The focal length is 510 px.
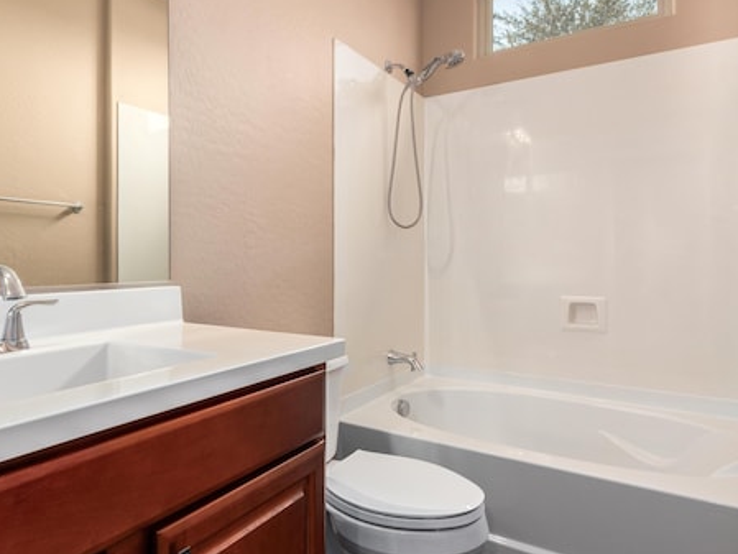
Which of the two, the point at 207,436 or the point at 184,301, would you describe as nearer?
the point at 207,436

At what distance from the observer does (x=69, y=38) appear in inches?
44.3

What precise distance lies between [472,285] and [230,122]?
1532mm

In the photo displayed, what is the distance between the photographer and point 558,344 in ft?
7.91

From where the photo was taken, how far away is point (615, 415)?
219cm

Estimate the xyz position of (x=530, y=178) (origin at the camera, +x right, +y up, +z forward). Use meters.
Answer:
(0.76, 0.47, 2.46)

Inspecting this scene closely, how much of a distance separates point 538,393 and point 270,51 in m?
1.83

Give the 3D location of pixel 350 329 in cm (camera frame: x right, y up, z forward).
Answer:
(-8, -21, 208)

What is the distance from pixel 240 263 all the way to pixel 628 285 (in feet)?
5.51

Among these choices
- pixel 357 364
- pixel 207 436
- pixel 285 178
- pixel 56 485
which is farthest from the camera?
pixel 357 364

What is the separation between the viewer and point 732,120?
2.08m

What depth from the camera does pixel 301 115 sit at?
5.89ft

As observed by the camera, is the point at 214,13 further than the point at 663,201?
No

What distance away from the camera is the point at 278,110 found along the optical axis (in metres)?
1.69

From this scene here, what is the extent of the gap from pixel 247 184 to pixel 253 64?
384 millimetres

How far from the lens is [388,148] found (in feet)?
7.78

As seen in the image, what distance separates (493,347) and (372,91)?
1350 millimetres

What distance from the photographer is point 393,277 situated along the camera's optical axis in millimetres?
2418

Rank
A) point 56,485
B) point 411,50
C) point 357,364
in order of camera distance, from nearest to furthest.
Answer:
point 56,485
point 357,364
point 411,50

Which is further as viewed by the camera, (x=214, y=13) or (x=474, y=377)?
(x=474, y=377)

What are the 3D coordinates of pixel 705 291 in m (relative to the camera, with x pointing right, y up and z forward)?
(1.36, -0.06, 2.15)

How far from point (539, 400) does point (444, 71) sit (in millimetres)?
1678

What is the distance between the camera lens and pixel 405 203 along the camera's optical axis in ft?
8.23
